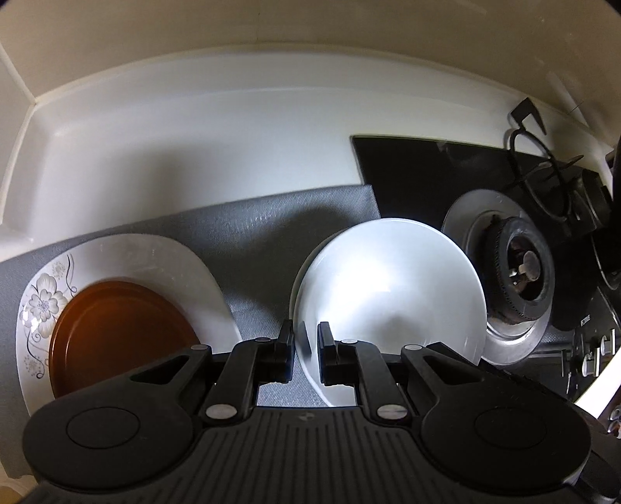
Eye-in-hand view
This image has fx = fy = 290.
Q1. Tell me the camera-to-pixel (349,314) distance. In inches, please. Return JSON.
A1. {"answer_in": 6.6}

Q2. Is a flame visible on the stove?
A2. No, none is visible.

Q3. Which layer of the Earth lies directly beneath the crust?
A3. The mantle

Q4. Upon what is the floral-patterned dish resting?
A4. On a grey mat

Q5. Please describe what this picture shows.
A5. A black two-fingered gripper is positioned over a kitchen counter that holds dishes on a grey mat beside a black gas stove.

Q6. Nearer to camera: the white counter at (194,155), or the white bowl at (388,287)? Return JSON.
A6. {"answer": "white bowl"}

